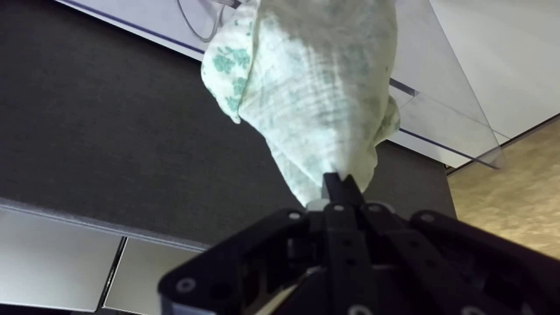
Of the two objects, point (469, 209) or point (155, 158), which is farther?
point (469, 209)

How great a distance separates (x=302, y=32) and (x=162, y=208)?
471 millimetres

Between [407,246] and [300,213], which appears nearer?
[407,246]

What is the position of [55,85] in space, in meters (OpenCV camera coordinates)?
(-0.409, -0.134, 0.581)

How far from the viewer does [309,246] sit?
12.4 cm

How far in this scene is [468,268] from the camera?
0.107 meters

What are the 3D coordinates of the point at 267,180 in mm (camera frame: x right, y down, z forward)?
(-32, 46, 694)

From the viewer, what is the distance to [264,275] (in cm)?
10.8

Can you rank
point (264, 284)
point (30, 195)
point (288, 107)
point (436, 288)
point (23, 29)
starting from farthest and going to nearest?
1. point (23, 29)
2. point (30, 195)
3. point (288, 107)
4. point (264, 284)
5. point (436, 288)

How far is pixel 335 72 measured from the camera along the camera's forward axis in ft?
0.567

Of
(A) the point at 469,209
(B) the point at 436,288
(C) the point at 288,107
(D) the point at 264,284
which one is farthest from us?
(A) the point at 469,209

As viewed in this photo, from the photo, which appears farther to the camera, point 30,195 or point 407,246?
point 30,195

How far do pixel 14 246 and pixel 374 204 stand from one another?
0.848 metres

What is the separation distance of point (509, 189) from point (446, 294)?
268.6 cm

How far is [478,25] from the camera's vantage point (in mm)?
619

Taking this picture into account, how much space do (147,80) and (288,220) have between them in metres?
0.653

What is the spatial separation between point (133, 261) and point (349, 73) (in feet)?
2.497

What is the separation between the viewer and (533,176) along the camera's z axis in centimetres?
207.5

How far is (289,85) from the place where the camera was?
7.04 inches

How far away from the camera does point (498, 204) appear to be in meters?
2.443

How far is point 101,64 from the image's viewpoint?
642 mm

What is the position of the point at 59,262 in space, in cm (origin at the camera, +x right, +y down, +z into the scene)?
(-48.9, 22.7, 70.7)

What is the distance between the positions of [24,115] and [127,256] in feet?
1.256
